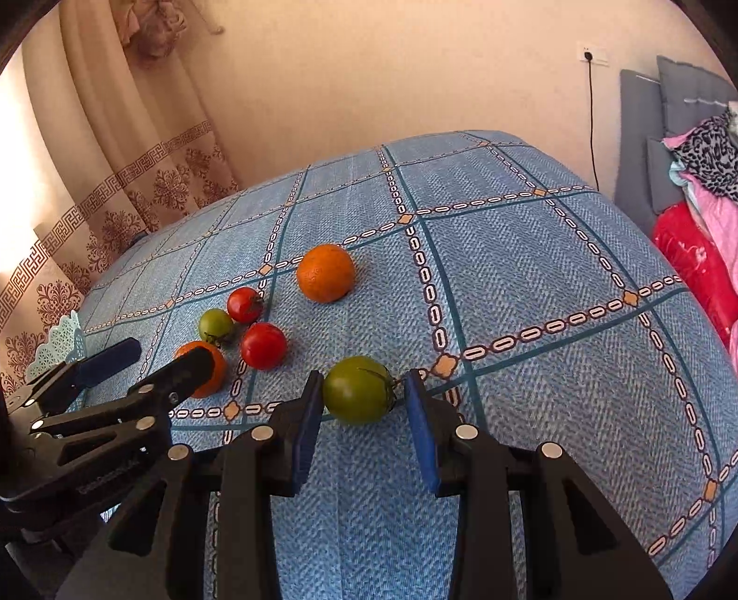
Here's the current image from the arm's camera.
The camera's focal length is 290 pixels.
<question>I need the actual distance from the point at 388,303 to the point at 183,98, not the on-screen one.
Options: 58 cm | 29 cm | 15 cm | 113 cm</question>
<answer>113 cm</answer>
<question>Depth comparison between the point at 393,219 and the point at 498,426: which is farther?
Options: the point at 498,426 | the point at 393,219</question>
<answer>the point at 393,219</answer>
<question>how far apart the point at 498,426 and the point at 388,296
Options: 6 cm | 10 cm</question>
<answer>10 cm</answer>
